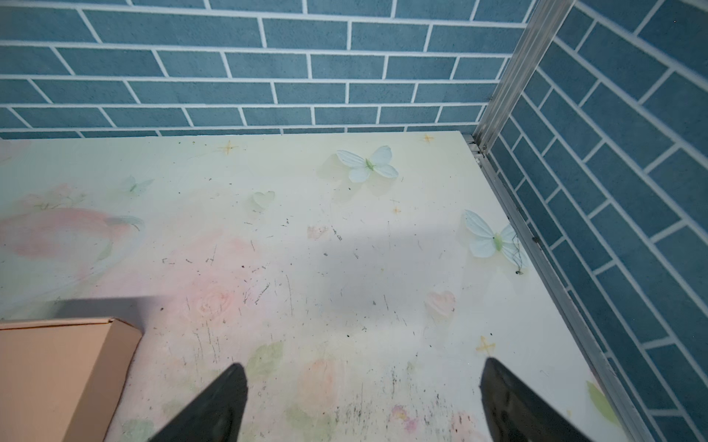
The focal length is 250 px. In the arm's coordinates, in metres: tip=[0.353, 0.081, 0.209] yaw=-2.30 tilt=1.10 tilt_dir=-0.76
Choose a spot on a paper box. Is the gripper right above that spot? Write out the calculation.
Paper box: pixel (65, 360)
Where the gripper would land: (346, 406)
Offset right in the image ≈ -0.257 m
Offset up in the image ≈ 0.034 m
Image right, in the arm's axes = (cos(yaw), sin(yaw)) = (cos(-2.30), sin(-2.30)) = (-0.666, -0.746)
Image up, in the arm's axes = (-sin(yaw), cos(yaw)) = (0.746, -0.666)
Move = offset right * image right + offset up * image up = -0.257 * (-0.666, -0.746) + 0.034 * (0.746, -0.666) = (0.197, 0.169) m
Goal = tip + move = (0.353, 0.081) + (0.197, 0.169) = (0.550, 0.250) m
Length of the move = sqrt(0.197^2 + 0.169^2) = 0.260 m
Lined up (within 0.02 m)? 0.260 >= 0.02, so no
